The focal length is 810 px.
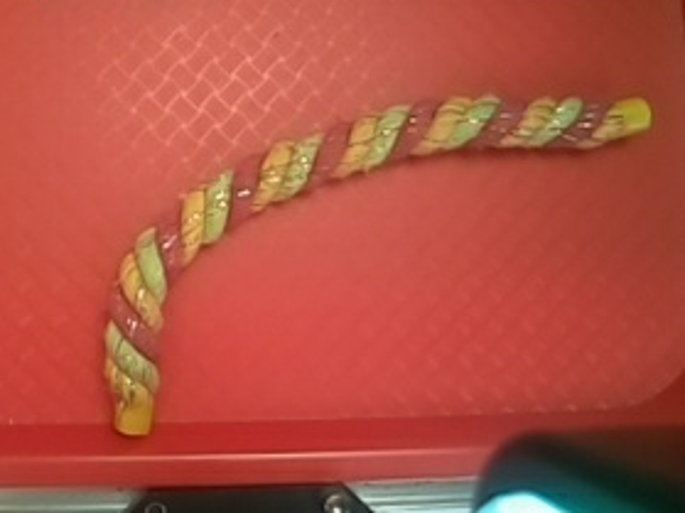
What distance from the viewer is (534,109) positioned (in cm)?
29.1

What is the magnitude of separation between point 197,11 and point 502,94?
11.2cm

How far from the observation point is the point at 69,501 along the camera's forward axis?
10.31 inches

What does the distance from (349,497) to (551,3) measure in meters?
0.188

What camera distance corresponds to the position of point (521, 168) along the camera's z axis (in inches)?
11.79

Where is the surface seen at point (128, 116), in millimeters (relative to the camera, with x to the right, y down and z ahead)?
(-72, -48, 272)

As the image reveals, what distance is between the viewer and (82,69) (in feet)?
0.884

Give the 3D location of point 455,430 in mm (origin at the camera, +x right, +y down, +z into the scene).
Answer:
(38, 59, 285)

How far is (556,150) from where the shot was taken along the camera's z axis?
302mm

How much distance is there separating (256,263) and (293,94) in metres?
0.061

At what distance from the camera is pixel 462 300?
0.960 feet

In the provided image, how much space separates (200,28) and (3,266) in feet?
0.353

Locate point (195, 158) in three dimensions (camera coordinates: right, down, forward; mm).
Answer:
(-50, -34, 276)

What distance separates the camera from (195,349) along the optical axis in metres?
0.273

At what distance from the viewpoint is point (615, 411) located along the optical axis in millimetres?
301

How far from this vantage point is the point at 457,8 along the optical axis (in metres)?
0.299

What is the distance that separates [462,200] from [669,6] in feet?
0.357

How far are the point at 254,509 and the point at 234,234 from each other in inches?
3.58
